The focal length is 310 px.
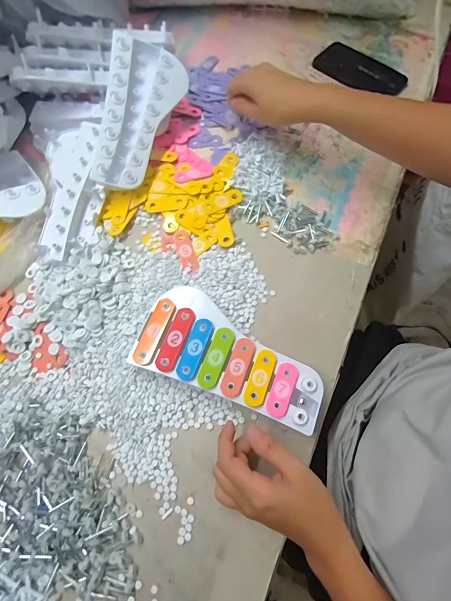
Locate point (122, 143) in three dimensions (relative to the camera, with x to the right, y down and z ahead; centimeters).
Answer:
(-15.4, -23.5, 46.5)

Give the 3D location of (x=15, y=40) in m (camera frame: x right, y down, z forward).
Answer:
(-0.343, -0.424, 0.505)

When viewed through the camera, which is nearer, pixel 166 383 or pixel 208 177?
pixel 166 383

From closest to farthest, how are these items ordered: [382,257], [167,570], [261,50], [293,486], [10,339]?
[293,486] < [167,570] < [10,339] < [261,50] < [382,257]

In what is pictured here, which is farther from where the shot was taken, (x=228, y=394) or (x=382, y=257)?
(x=382, y=257)

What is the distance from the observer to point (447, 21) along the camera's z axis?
638 mm

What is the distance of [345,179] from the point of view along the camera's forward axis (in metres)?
0.49

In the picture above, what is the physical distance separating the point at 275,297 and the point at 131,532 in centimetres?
32.2

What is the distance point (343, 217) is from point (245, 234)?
0.15 metres

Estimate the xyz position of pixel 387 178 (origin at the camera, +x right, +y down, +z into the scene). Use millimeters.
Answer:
(254, -191, 485)

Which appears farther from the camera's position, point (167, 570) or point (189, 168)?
point (189, 168)

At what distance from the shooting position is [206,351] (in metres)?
0.37

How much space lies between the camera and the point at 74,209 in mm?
441

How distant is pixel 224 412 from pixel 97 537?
0.19 metres

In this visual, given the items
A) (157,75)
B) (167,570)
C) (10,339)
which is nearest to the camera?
(167,570)

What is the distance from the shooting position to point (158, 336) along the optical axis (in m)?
0.37

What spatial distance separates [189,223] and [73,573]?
1.428 ft

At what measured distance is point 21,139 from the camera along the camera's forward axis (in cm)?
51.6

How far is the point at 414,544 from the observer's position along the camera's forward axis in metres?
0.28

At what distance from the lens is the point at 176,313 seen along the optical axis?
386mm

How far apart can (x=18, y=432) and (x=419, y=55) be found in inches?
35.85

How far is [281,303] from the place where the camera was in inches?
16.61

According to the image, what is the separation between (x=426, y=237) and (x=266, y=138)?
1.305 ft
